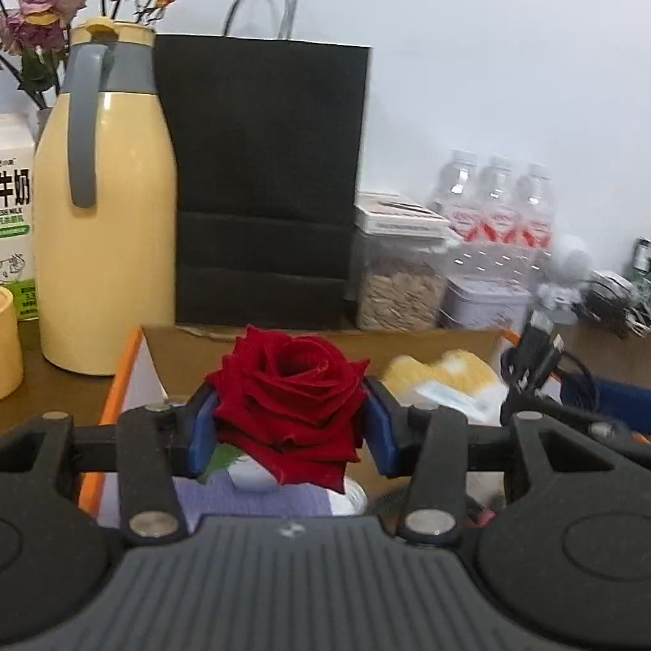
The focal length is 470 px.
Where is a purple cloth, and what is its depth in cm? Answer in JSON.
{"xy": [217, 496], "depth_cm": 21.4}
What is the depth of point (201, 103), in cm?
48.5
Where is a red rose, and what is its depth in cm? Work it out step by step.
Location: (291, 394)
Edge pixels: (218, 398), (358, 418)
Span in the image = sqrt((358 - 218)^2 + (418 - 398)^2) = 141 px
True span ≈ 4.0 cm
Distance = focal length * true span / span in the image = 470 * 4.0 / 141 = 13.3 cm
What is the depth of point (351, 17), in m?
0.557
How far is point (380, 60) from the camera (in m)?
0.578
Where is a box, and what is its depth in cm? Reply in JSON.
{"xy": [3, 139], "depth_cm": 42.0}
